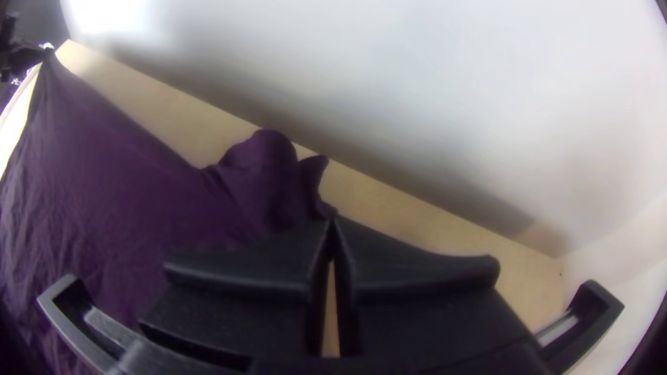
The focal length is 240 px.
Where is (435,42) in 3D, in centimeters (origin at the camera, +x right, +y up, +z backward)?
(10.0, 11.5, -19.9)

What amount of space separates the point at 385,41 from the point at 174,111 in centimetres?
23.8

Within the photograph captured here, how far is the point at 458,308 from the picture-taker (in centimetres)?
3.4

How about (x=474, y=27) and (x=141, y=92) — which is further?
(x=141, y=92)

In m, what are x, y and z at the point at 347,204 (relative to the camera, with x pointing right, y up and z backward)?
(0.011, -0.039, -0.204)

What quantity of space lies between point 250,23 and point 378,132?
225mm

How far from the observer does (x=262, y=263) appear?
1.78 inches

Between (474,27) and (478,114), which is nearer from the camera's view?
(474,27)

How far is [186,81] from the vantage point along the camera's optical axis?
1.251ft

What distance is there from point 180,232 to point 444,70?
0.291m

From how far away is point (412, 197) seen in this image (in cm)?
22.1

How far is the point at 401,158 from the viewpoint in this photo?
349 mm

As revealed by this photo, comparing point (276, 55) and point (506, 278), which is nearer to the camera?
point (506, 278)

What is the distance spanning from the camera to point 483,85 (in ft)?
0.691

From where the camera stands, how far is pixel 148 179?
17.0cm

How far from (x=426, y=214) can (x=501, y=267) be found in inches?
4.70

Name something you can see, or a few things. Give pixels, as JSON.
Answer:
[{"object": "t-shirt", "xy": [111, 180]}]

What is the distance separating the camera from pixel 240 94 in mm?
361
